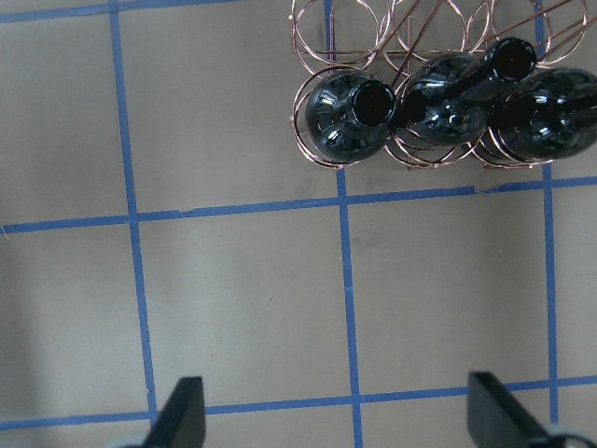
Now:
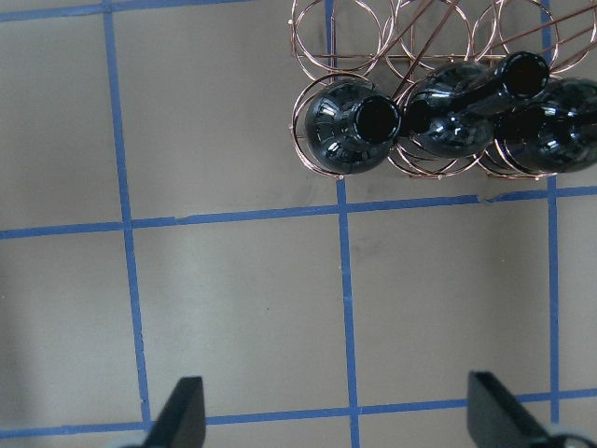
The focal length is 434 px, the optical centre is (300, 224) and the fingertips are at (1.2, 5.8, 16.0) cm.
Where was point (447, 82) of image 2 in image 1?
[441, 72]
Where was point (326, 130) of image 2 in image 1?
[326, 119]
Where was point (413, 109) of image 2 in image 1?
[409, 100]
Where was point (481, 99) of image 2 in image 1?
[474, 85]
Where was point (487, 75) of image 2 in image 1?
[478, 61]
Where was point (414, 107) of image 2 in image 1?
[410, 98]
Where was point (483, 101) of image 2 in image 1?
[476, 88]
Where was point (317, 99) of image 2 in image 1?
[316, 90]
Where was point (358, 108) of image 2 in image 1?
[355, 93]
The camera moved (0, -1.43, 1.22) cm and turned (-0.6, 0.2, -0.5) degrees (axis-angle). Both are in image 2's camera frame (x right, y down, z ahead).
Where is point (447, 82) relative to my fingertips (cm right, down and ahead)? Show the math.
In image 1: (441, 72)
Lens distortion: small
With the camera's turn undone = (441, 72) rotated by (0.6, -0.2, 0.5) degrees = (441, 68)
Shift in y = 68 − 82 = -14 px
Pixels from centre = 68 − 224 = -156 px
Depth = (focal length × move down − pixels from centre × move ahead) / shift = (434 × (-1.43) − (-156) × 1.22) / (-14) = (-620.62 − (-190.32)) / (-14) = -430.3 / (-14) = 30.7 cm
Right of the camera = (x − centre x) × depth / focal length = (447 − 300) × 30.7 / 434 = 10.4 cm
Down from the camera = (y − centre y) × depth / focal length = (82 − 224) × 30.7 / 434 = -10.0 cm
Offset = (right, down, depth) − fingertips = (10.4, -10.0, 30.7) − (1.2, 5.8, 16.0) = (9.2, -15.8, 14.7) cm
Would the fingertips close on that exact spot? no
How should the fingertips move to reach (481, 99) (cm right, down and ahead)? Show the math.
In image 1: (474, 85)
Lens distortion: small
With the camera's turn undone = (474, 85) rotated by (0.6, -0.2, 0.5) degrees = (474, 82)
Shift in y = 82 − 99 = -17 px
Pixels from centre = 82 − 224 = -142 px
Depth = (focal length × move down − pixels from centre × move ahead) / shift = (434 × (-1.43) − (-142) × 1.22) / (-17) = (-620.62 − (-173.24)) / (-17) = -447.38 / (-17) = 26.3 cm
Right of the camera = (x − centre x) × depth / focal length = (481 − 300) × 26.3 / 434 = 11.0 cm
Down from the camera = (y − centre y) × depth / focal length = (99 − 224) × 26.3 / 434 = -7.6 cm
Offset = (right, down, depth) − fingertips = (11.0, -7.6, 26.3) − (1.2, 5.8, 16.0) = (9.8, -13.4, 10.3) cm
Would the fingertips close on that exact spot? no
